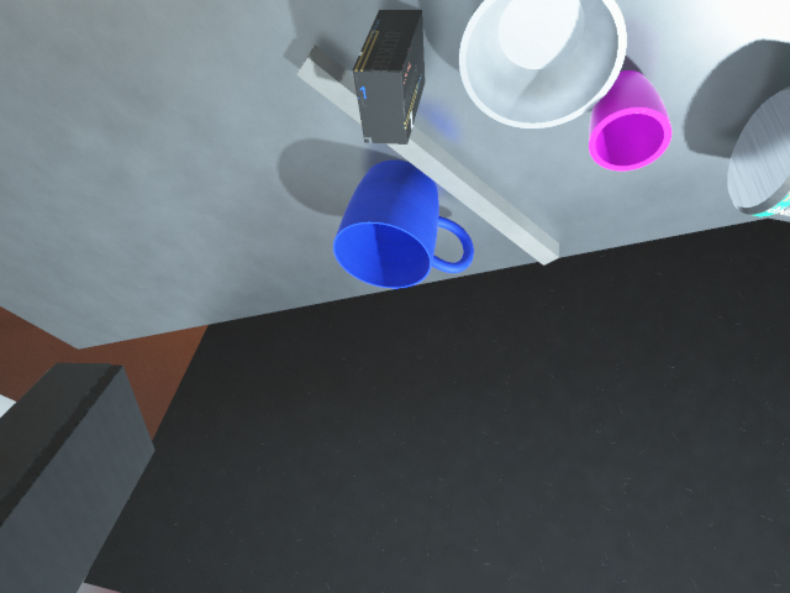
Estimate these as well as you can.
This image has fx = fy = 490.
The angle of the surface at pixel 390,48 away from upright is 0 degrees.
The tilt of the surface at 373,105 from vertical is 90 degrees.
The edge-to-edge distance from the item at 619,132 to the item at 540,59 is 6 mm.
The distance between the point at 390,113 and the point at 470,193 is 143 mm.
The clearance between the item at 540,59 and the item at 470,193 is 76 mm.
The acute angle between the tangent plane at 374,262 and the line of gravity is 1 degree.
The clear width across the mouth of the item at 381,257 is 85 mm.
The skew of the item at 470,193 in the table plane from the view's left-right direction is 38 degrees.
